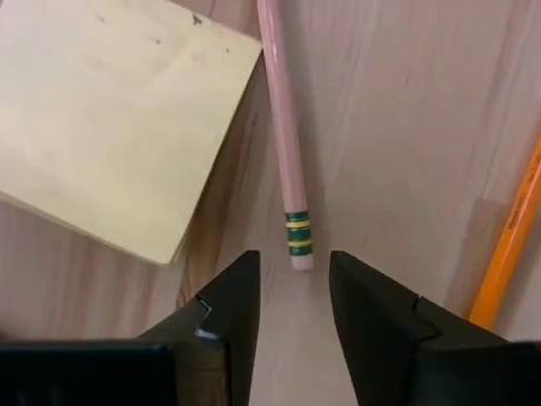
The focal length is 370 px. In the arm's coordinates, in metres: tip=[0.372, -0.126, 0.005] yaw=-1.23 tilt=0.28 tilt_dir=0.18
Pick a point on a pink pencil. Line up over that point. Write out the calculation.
Pink pencil: pixel (300, 220)
Where the gripper would land: (297, 261)
Gap right in the picture ≈ 0.001 m
Gap up in the picture ≈ 0.014 m
Picture right, in the arm's axes = (cos(yaw), sin(yaw)) = (cos(-1.23), sin(-1.23)) = (0.334, -0.942)
Picture up, in the arm's axes = (-sin(yaw), cos(yaw)) = (0.942, 0.334)
Move = gap right × picture right + gap up × picture up = 0.001 × (0.334, -0.942) + 0.014 × (0.942, 0.334) = (0.014, 0.004) m
Target = tip + move = (0.372, -0.126) + (0.014, 0.004) = (0.386, -0.122) m
Distance to move = √(0.014² + 0.004²) = 0.015 m
Lined up before moving (within 0.02 m)? 0.015 < 0.02, so yes
